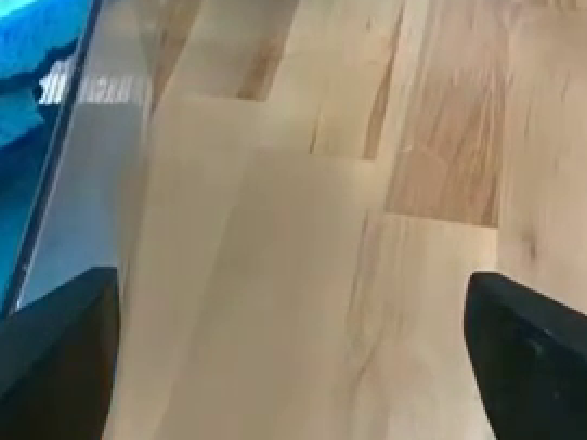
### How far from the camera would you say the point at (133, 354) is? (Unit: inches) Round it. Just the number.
9

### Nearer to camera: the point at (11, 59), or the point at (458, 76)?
point at (11, 59)

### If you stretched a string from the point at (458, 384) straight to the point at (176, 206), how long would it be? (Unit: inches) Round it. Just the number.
4

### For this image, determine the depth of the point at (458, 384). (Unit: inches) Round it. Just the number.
8

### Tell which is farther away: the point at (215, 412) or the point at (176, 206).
point at (176, 206)

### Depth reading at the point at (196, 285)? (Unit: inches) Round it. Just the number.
9

